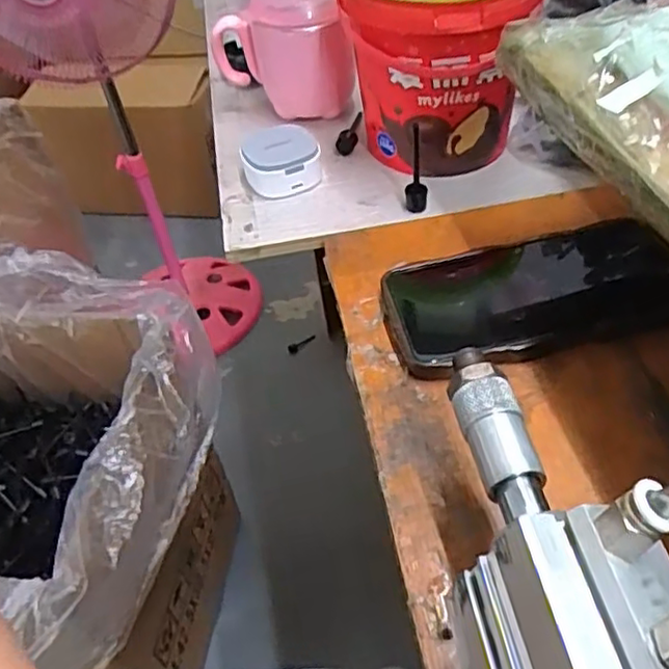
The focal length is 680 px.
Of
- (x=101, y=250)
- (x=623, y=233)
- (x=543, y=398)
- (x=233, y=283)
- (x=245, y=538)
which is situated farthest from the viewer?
(x=101, y=250)

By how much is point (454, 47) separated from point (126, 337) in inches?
21.56

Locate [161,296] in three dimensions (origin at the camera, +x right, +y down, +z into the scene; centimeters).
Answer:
(-20.8, -4.7, 83.0)

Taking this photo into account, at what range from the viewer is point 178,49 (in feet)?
4.776

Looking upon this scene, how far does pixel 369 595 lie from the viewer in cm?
106.4

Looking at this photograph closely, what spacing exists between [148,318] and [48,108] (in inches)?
36.39

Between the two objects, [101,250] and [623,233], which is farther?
[101,250]

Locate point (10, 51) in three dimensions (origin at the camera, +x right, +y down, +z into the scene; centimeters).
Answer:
(-48.2, -42.3, 100.9)

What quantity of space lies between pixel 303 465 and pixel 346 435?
9.1cm

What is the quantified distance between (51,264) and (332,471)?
607 mm

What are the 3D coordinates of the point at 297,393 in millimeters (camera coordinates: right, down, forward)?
(-67, 108, 1276)

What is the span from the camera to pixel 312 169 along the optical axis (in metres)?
0.470

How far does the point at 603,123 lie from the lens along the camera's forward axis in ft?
0.865

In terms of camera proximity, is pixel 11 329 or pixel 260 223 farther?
pixel 11 329

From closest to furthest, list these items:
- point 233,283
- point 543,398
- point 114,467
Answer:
1. point 543,398
2. point 114,467
3. point 233,283

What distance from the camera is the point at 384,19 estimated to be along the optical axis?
0.398m

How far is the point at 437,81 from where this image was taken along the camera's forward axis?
0.416 m

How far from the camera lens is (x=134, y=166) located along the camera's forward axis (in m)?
1.178

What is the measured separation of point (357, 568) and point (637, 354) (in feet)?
2.737

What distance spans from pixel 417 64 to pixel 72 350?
0.584 m

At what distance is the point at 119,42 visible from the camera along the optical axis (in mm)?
1008

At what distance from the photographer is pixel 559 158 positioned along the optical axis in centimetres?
47.4

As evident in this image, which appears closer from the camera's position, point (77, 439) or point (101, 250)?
point (77, 439)
